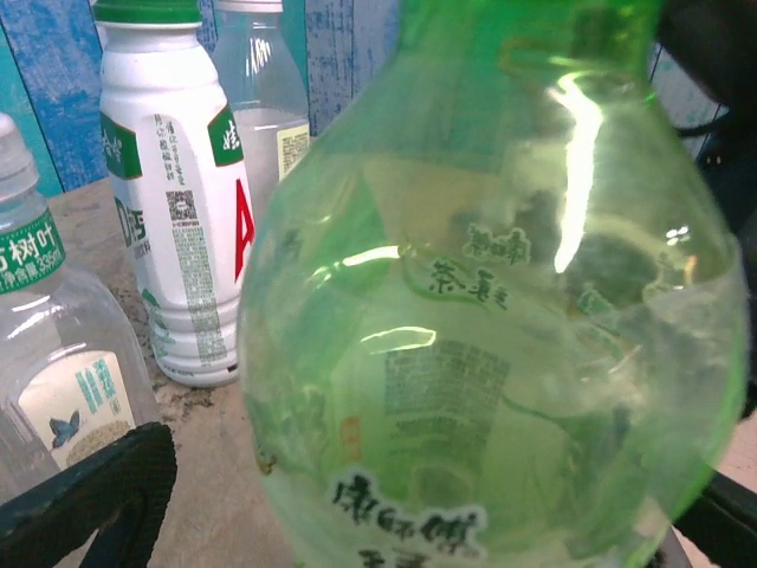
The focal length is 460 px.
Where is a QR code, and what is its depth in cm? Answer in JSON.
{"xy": [180, 200], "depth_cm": 20.4}
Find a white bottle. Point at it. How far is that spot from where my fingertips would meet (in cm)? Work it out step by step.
Where the fingertips would meet: at (383, 444), depth ≈ 9.5 cm
White bottle: at (174, 159), depth ≈ 19.6 cm
Ahead = object depth − fingertip depth = 19.6 − 9.5 = 10.1 cm
Right of the fingertips ≈ -8.8 cm
Down from the fingertips ≈ -8.7 cm
Distance = √(ahead² + right² + down²) = √(10.1² + (-8.8)² + (-8.7)²) = 16.0 cm
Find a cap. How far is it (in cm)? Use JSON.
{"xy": [19, 176], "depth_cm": 13.6}
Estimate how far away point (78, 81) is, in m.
0.49
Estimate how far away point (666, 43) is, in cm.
13.8
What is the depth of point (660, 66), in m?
0.55
